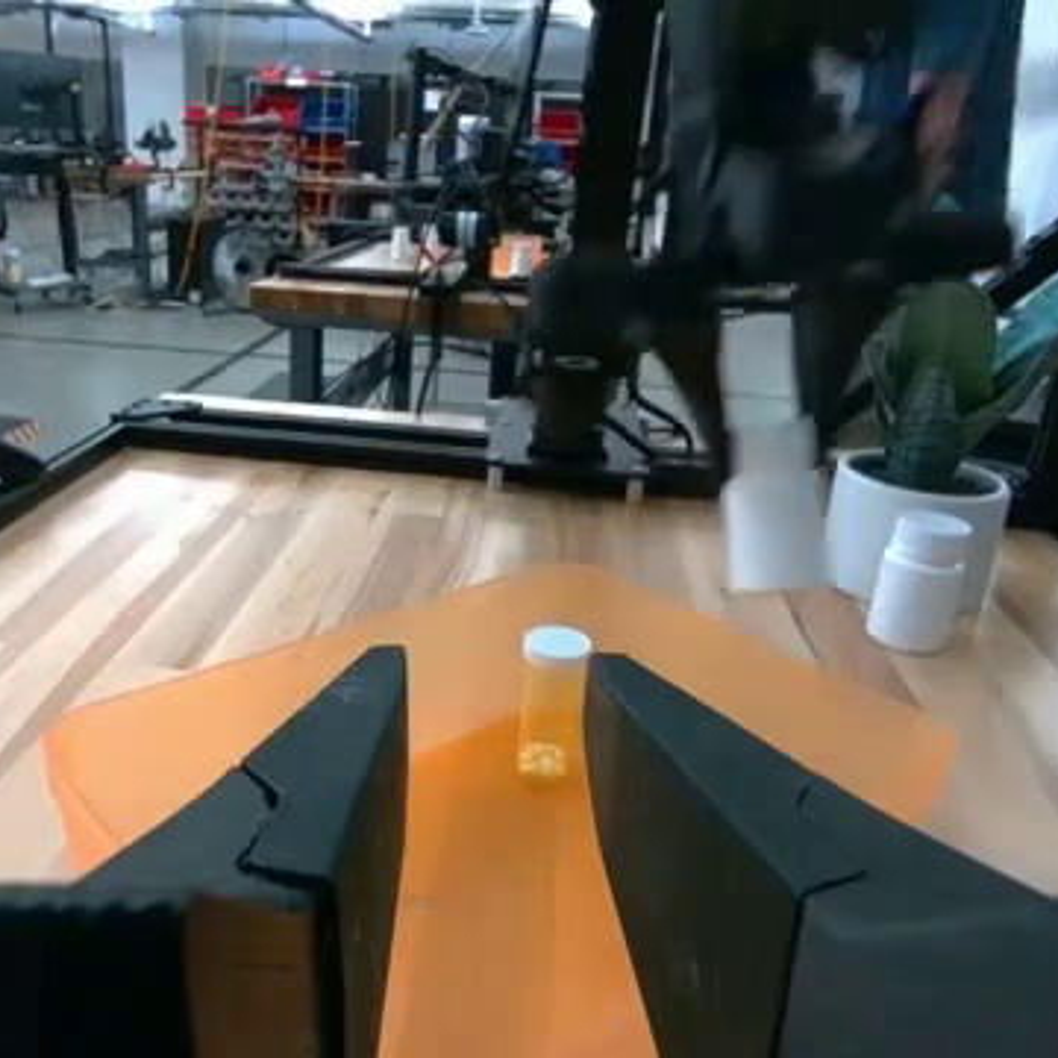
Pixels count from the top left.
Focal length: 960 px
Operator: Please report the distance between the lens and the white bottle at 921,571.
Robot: 514 mm.
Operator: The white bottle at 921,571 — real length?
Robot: 78 mm.
